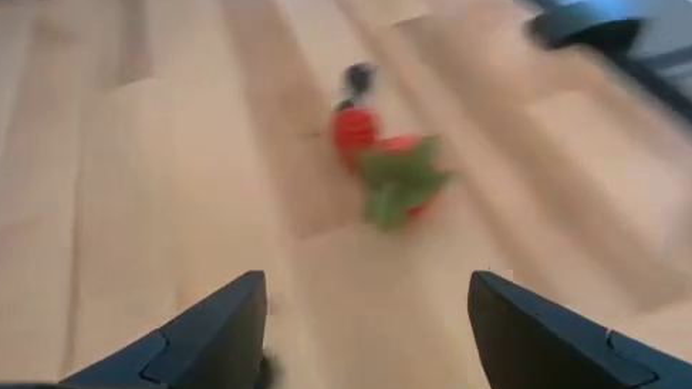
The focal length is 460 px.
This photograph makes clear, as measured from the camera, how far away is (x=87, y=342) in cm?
16.9

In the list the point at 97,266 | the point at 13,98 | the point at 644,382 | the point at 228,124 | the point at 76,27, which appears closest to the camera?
the point at 644,382

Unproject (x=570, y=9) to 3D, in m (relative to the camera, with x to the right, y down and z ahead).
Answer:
(0.130, -0.107, 0.272)

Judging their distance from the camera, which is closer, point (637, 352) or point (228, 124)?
point (637, 352)

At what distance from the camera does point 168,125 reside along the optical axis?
0.817 ft

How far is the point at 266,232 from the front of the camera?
0.20 meters

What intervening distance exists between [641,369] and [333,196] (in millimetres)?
152

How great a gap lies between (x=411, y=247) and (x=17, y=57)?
308 mm

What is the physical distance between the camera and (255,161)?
224 mm

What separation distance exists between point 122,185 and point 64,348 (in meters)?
0.08

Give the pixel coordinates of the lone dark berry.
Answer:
(263, 372)

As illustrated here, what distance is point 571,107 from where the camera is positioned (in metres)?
0.23

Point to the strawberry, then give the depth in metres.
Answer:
(391, 169), 0.179 metres

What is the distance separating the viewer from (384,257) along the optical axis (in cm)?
18.2

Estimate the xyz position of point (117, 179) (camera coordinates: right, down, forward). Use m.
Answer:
(-0.114, -0.007, 0.225)

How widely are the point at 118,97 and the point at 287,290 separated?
17.5 centimetres

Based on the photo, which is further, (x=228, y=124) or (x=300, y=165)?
(x=228, y=124)

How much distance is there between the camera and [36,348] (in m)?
0.17

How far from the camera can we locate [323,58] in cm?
27.5
